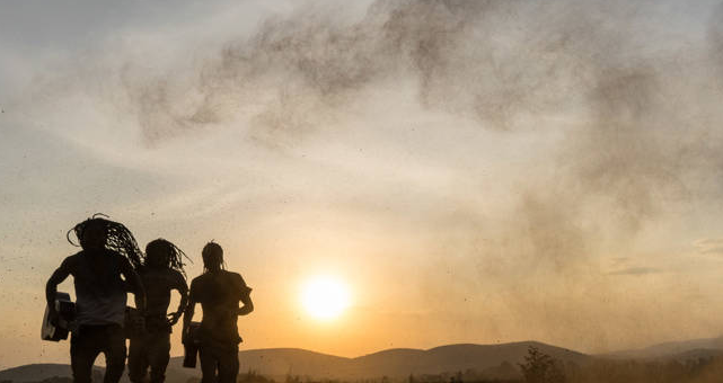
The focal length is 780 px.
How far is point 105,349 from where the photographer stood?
334 inches

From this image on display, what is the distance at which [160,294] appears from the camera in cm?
953

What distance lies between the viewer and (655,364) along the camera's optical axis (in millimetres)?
14841

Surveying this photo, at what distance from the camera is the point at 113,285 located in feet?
27.9

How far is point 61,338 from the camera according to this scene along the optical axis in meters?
8.61

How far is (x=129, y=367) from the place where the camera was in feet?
31.9

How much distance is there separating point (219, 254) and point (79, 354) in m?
2.24

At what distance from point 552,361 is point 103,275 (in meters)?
9.81

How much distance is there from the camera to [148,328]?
373 inches

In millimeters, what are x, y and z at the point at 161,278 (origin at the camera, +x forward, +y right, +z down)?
(9570, -2515, 1109)

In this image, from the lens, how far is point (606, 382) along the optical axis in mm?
12980

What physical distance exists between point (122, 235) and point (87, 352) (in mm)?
1689

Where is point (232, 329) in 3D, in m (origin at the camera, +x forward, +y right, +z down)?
(9.70, -1.63, 1.76)

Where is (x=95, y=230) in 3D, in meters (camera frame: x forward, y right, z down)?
(8.56, -3.01, 0.45)

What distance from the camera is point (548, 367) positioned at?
1535 centimetres
